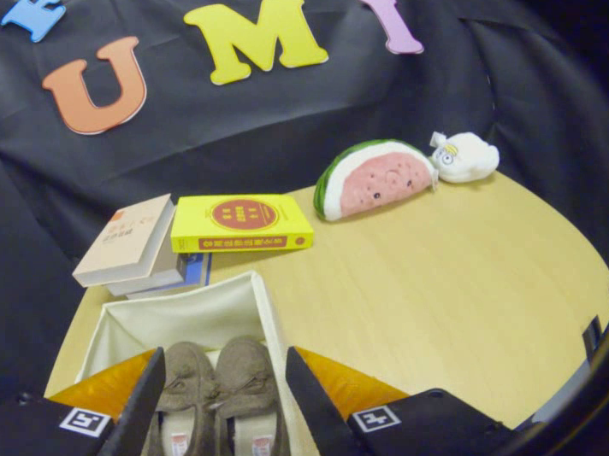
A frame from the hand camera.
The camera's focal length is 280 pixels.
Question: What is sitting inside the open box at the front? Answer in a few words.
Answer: A pair of shoes

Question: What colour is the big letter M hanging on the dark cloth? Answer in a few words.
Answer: Yellow

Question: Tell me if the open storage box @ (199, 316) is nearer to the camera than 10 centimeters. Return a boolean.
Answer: False

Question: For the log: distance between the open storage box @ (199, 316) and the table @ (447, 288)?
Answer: 36.2 centimeters

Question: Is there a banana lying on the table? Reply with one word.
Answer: No

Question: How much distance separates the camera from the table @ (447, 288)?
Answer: 38.3 centimeters

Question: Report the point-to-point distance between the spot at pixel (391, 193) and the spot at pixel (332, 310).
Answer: 33.2 centimeters

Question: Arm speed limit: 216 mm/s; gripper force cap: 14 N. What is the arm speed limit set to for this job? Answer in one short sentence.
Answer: The arm speed limit is 216 mm/s.

